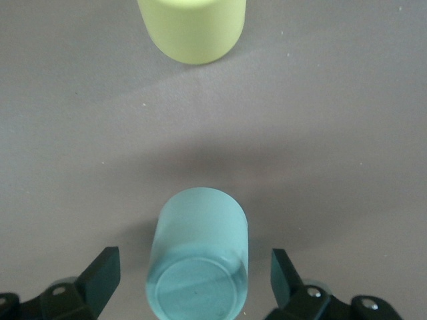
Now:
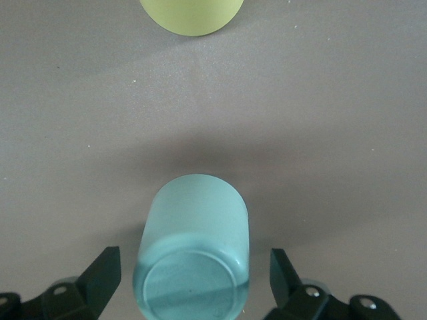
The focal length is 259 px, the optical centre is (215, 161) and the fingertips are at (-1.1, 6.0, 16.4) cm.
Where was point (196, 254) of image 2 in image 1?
[201, 261]
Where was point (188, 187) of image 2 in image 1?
[193, 200]
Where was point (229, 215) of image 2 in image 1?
[229, 223]
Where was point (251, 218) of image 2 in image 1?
[251, 222]
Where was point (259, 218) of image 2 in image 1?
[258, 223]
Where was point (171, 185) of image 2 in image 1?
[177, 198]
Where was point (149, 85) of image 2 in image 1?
[157, 108]
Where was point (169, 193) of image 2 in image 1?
[176, 205]
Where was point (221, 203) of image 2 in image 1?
[223, 214]
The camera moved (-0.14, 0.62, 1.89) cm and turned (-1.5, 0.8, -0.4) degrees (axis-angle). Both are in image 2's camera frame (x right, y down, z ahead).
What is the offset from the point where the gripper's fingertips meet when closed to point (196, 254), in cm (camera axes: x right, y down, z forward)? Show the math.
Same point in image 1: (201, 261)
Lens distortion: small
With the camera's turn undone = (201, 261) rotated by (1.5, -0.8, 0.4) degrees = (197, 253)
Shift in x = 197 − 196 = 1 px, too small to triangulate
Depth ≈ 11.6 cm
Right of the camera = (x − centre x) × depth ÷ focal length = (196 − 215) × 11.6 ÷ 259 = -0.9 cm
Down from the camera = (y − centre y) × depth ÷ focal length = (254 − 161) × 11.6 ÷ 259 = 4.2 cm
From the fingertips = (right, down, depth) − fingertips = (-0.9, 4.2, 11.6) − (-1.1, 6.0, 16.4) = (0.2, -1.8, -4.8) cm
Between the fingers? no
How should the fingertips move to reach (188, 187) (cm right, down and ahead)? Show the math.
Same point in image 1: (193, 200)
Lens distortion: small
With the camera's turn undone = (193, 200) rotated by (1.5, -0.8, 0.4) degrees = (189, 193)
Shift in y = 193 − 187 = 6 px, too small to triangulate
Depth ≈ 17.1 cm
Right of the camera = (x − centre x) × depth ÷ focal length = (188 − 215) × 17.1 ÷ 259 = -1.8 cm
Down from the camera = (y − centre y) × depth ÷ focal length = (187 − 161) × 17.1 ÷ 259 = 1.7 cm
From the fingertips = (right, down, depth) − fingertips = (-1.8, 1.7, 17.1) − (-1.1, 6.0, 16.4) = (-0.7, -4.3, 0.7) cm
Between the fingers? no
